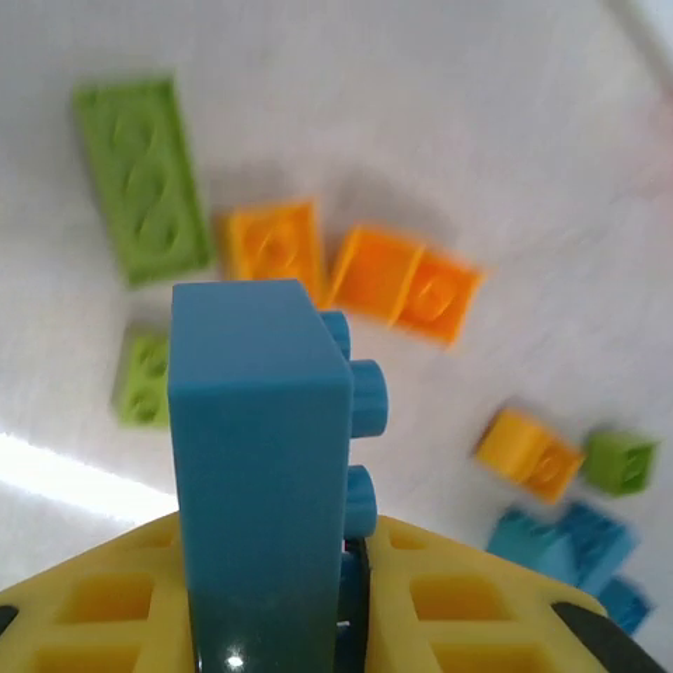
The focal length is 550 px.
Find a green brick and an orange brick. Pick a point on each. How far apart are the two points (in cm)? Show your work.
Green brick: pixel (132, 126), depth ≈ 17.3 cm
Orange brick: pixel (272, 239), depth ≈ 19.0 cm
Difference in the image plane ≈ 5.5 cm
Depth difference = 19.0 − 17.3 = 1.7 cm
Straight-line distance = √(difference in the image plane² + depth difference²) = √(5.5² + 1.7²) = 5.8 cm
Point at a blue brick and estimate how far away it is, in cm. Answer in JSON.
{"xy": [525, 540], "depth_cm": 28.9}
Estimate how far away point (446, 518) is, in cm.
28.7
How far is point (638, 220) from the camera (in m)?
0.30
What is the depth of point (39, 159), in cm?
17.4
